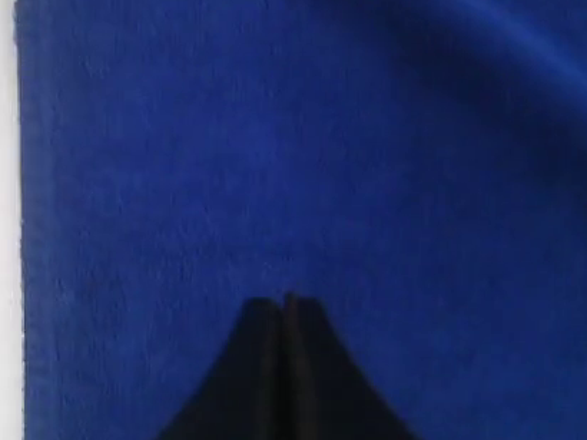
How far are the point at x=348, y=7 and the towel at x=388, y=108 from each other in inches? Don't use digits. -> one inch
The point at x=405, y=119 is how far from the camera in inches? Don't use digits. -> seven inches
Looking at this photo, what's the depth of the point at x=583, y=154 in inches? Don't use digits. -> seven inches
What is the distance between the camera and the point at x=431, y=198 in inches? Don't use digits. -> seven inches
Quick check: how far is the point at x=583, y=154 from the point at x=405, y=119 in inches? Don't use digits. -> two inches
